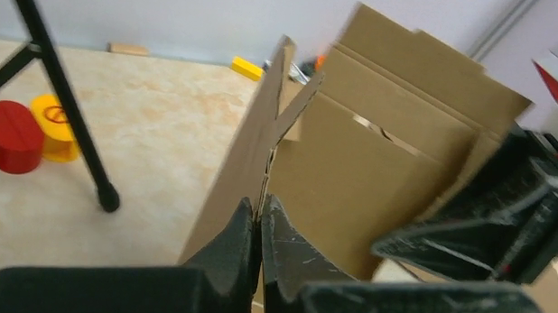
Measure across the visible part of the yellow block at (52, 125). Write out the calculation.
Physical size ~ 6.8 cm
Edge pixels: (44, 94), (63, 161)
Apparent size = sqrt((63 - 44)**2 + (161 - 94)**2) = 70 px
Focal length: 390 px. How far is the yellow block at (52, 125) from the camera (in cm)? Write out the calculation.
Depth = focal length * physical size / apparent size = 390 * 6.8 / 70 = 37.9 cm
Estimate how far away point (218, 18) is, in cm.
58.8
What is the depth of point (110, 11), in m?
0.511
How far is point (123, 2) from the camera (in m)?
0.508
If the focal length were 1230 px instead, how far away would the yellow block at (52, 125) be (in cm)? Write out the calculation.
Depth = focal length * physical size / apparent size = 1230 * 6.8 / 70 = 119.5 cm
